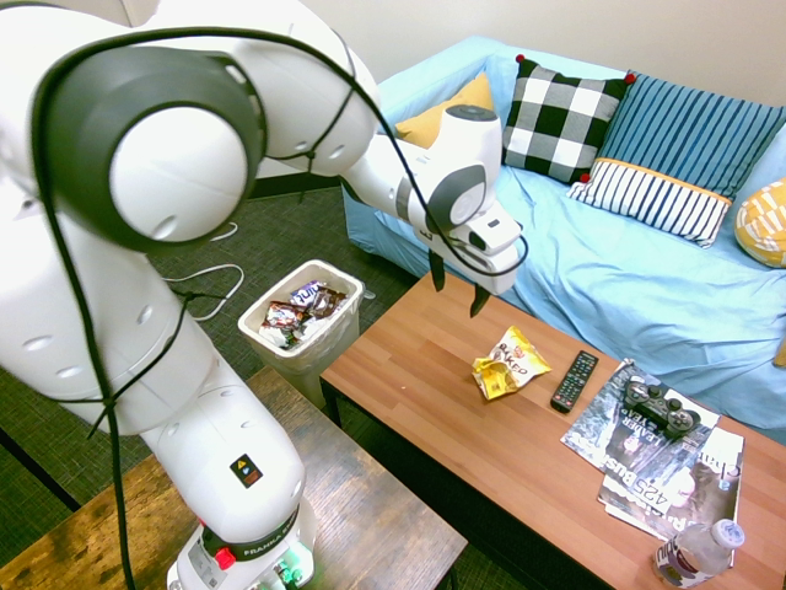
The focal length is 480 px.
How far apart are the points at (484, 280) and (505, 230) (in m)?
0.09
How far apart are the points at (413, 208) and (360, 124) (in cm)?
20.6
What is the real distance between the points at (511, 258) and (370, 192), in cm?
22.7
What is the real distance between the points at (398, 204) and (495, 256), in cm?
16.9
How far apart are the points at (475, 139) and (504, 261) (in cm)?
18.0
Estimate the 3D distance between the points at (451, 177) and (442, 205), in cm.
3.4
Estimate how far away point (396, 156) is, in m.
0.60
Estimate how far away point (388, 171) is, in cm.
59.8
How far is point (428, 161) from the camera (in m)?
0.58
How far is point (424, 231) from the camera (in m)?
0.81
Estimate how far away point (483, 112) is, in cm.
60.0
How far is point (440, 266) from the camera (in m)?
0.83
